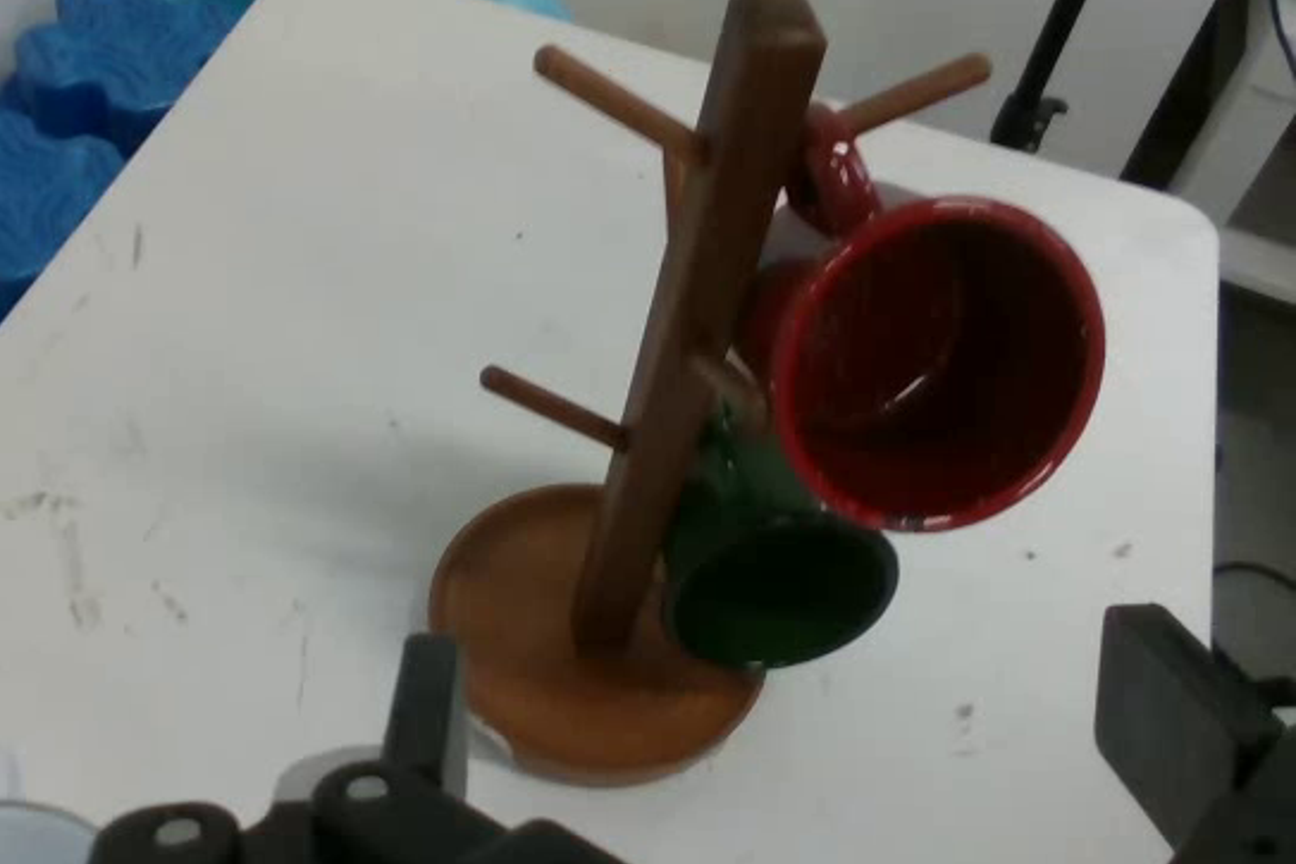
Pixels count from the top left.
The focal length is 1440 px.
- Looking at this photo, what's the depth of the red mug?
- 505mm.
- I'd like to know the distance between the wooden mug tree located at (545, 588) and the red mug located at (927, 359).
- 199mm.
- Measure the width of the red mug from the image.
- 104mm.
